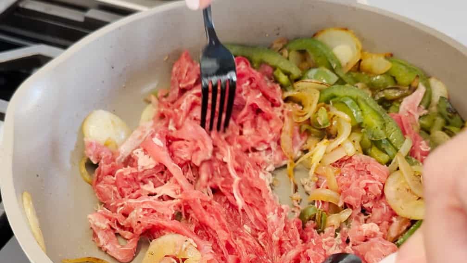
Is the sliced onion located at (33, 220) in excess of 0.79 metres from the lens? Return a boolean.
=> false
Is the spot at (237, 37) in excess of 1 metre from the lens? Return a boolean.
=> false
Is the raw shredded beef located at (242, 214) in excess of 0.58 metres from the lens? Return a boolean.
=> false
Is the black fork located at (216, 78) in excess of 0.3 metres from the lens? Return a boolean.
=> true
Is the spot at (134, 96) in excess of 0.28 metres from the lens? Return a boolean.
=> true
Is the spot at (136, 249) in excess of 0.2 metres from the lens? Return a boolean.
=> true
